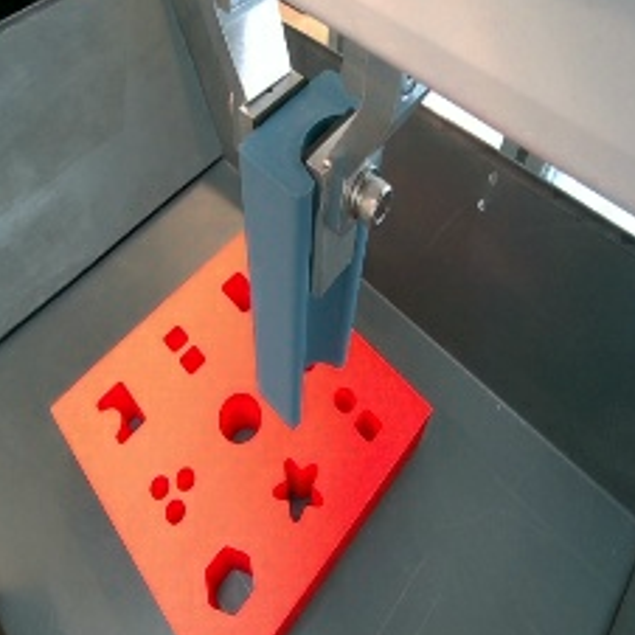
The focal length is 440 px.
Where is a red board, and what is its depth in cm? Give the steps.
Location: (203, 481)
Edge pixels: (117, 346), (332, 561)
Apparent size = √((332 − 117)² + (561 − 346)²) = 304 px
Real size ≈ 23.0 cm
Depth = focal length × real size ÷ apparent size = 440 × 23.0 ÷ 304 = 33.3 cm
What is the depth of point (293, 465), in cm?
34.3
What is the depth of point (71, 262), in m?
0.492
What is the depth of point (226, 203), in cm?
54.4
